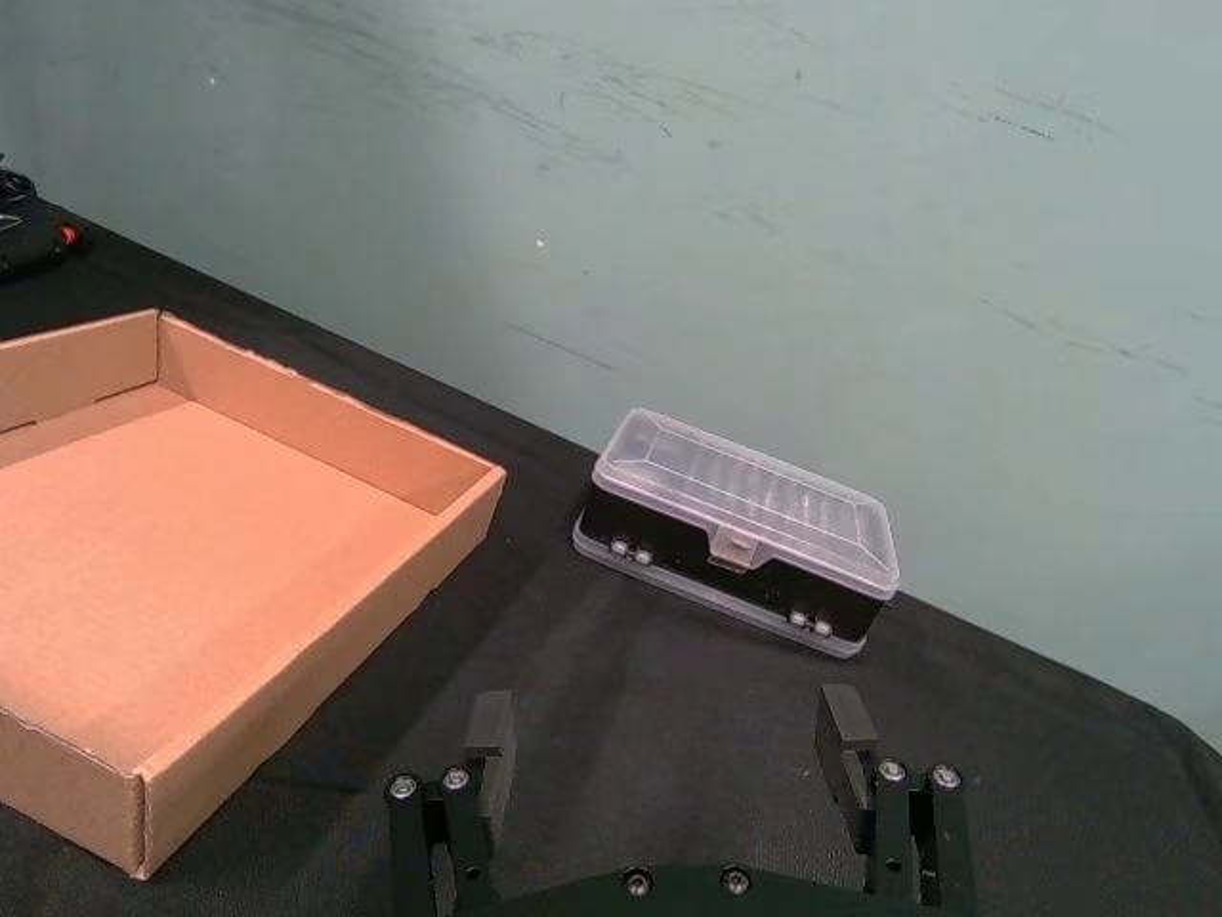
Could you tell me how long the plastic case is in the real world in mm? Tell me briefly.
It measures roughly 151 mm.
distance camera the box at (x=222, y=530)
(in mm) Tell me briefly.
Around 310 mm.
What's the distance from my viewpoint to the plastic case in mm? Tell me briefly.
It's 353 mm away.
